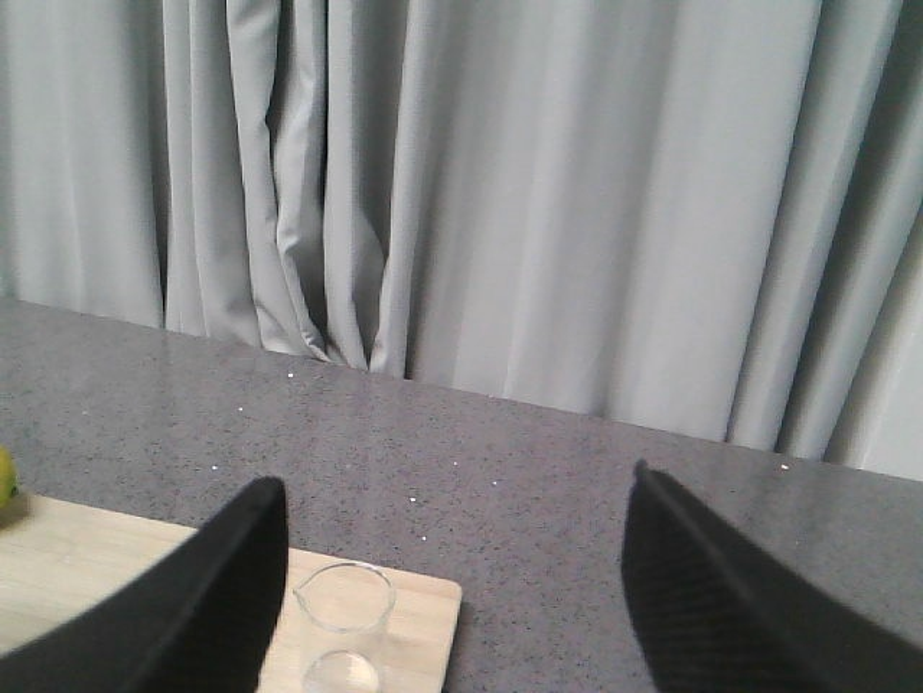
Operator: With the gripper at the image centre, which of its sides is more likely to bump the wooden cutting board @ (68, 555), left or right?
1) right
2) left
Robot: 2
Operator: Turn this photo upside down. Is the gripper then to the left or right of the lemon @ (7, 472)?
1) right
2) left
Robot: 2
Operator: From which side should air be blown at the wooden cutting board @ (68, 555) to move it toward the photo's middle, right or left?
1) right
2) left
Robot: 2
